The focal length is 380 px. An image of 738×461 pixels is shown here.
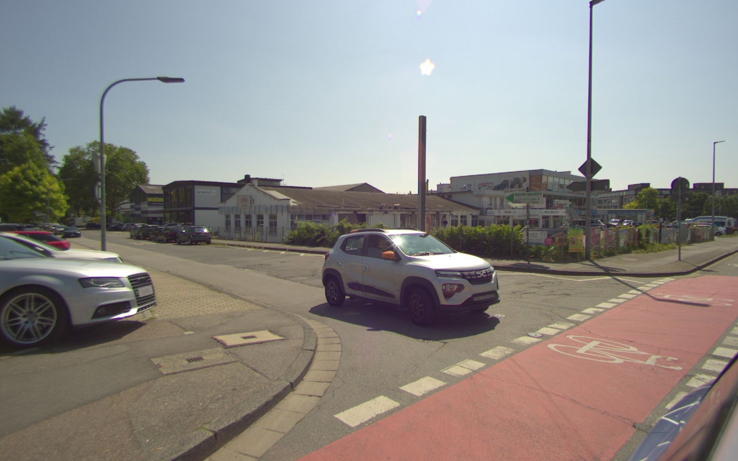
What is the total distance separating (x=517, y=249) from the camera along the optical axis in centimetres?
1436

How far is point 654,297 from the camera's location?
7749 millimetres

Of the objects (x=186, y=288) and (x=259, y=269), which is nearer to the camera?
(x=186, y=288)

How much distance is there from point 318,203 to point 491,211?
104 ft

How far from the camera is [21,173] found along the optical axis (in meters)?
45.3

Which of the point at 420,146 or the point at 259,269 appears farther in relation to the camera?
the point at 420,146

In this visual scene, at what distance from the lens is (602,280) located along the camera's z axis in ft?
32.6

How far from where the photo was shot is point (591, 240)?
14.2m

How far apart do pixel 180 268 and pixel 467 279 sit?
39.0 feet

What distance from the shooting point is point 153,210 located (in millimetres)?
78335

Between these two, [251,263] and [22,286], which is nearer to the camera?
[22,286]

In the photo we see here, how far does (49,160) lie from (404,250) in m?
91.1

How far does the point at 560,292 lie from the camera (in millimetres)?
8354

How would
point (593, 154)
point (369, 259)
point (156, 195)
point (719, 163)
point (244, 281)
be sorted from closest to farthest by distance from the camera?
1. point (369, 259)
2. point (244, 281)
3. point (593, 154)
4. point (719, 163)
5. point (156, 195)

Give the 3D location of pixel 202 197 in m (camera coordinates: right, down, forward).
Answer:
(-25.03, -4.70, 57.29)

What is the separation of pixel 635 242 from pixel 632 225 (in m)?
0.78

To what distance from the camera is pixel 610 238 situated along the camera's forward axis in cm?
1641

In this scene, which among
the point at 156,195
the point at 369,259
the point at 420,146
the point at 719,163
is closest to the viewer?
the point at 369,259

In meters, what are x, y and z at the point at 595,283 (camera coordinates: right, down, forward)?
(5.55, 1.24, 9.52)

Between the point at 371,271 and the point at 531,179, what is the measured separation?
6964cm

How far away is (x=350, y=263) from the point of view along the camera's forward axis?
24.0ft

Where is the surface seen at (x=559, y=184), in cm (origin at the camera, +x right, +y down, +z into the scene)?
(3580, -838, 7278)

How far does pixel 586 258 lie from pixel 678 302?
6.42m
